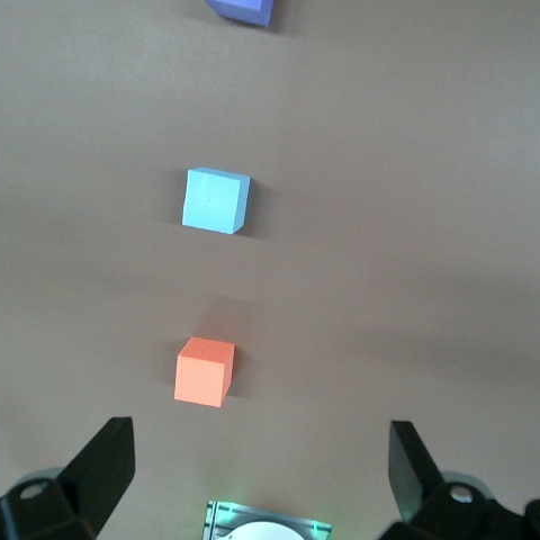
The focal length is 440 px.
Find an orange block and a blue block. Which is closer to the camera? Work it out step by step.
Orange block: at (204, 372), depth ≈ 54.1 cm
Blue block: at (215, 201), depth ≈ 47.7 cm
Depths: 47.7 < 54.1
Answer: blue block
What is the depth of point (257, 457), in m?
0.638
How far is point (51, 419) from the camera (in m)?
0.646
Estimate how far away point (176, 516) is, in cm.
68.1
